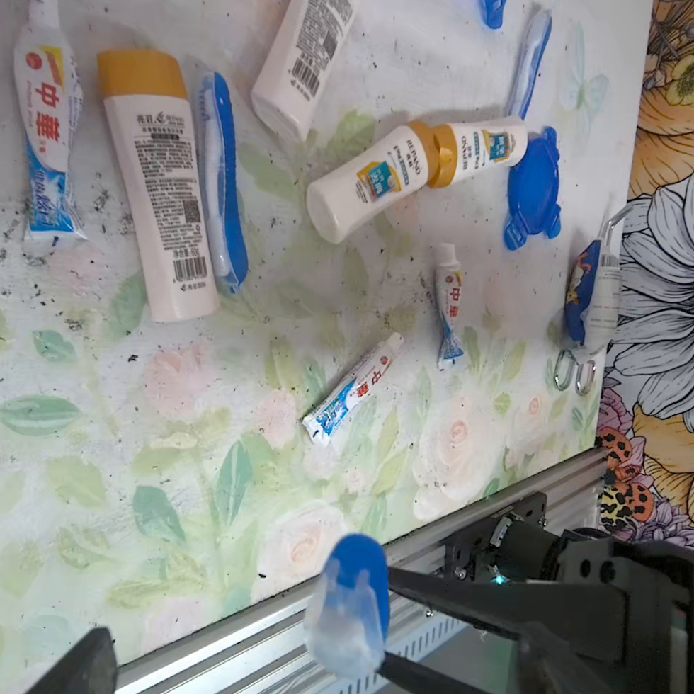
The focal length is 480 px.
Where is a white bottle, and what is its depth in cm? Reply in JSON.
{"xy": [157, 189], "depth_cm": 23.0}
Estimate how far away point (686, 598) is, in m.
0.149
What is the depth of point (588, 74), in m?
0.531
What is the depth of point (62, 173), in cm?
21.1
